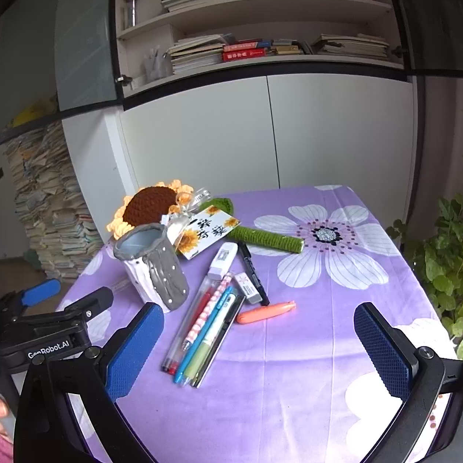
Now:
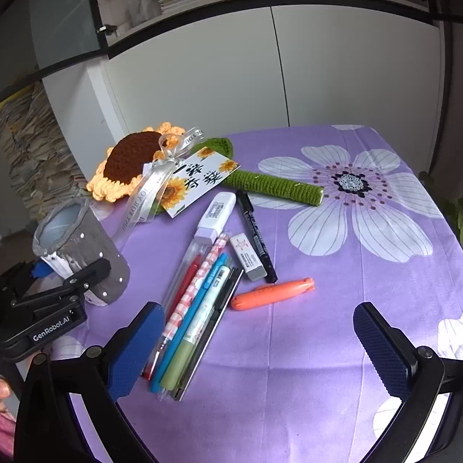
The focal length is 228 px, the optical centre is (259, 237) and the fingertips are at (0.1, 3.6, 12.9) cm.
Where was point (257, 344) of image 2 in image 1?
[256, 345]
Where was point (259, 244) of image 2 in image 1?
[256, 279]
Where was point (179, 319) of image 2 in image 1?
[199, 329]
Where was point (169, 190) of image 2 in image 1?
[184, 238]
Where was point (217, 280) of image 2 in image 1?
[226, 303]
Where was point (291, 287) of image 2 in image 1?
[279, 307]
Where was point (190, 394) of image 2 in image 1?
[206, 382]
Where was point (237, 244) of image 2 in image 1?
[240, 279]
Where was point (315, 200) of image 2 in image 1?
[297, 249]
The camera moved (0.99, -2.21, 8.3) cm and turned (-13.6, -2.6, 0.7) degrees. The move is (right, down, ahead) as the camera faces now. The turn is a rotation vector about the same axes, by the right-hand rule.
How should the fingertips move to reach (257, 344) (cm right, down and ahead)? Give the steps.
Same point in image 1: (256, 345)
Lens distortion: small
Corrected for the turn = (256, 345) rotated by (13.6, 2.6, -0.7) degrees = (267, 284)
Parallax in y = 284 − 344 = -60 px
Pixels from centre = 284 − 237 = 47 px
Depth = (focal length × move down − pixels from centre × move ahead) ÷ parallax = (228 × (-2.21) − 47 × 8.3) ÷ (-60) = (-503.88 − 390.1) ÷ (-60) = -893.98 ÷ (-60) = 14.9 cm
Right of the camera ≈ -0.1 cm
Down from the camera ≈ 7.6 cm
Offset = (right, down, depth) − fingertips = (-0.1, 7.6, 14.9) − (0.1, 3.6, 12.9) = (-0.2, 4.0, 2.0) cm
Between the fingers? no
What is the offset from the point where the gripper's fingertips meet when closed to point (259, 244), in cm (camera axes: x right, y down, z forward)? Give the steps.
Same point in image 1: (256, 279)
Lens distortion: too large to triangulate
Depth by eye ≈ 21.5 cm
Right of the camera = (x − centre x) × depth ÷ focal length = (259 − 259) × 21.5 ÷ 228 = 0.0 cm
Down from the camera = (y − centre y) × depth ÷ focal length = (244 − 237) × 21.5 ÷ 228 = 0.7 cm
Offset = (right, down, depth) − fingertips = (0.0, 0.7, 21.5) − (0.1, 3.6, 12.9) = (-0.1, -2.9, 8.6) cm
Between the fingers? no
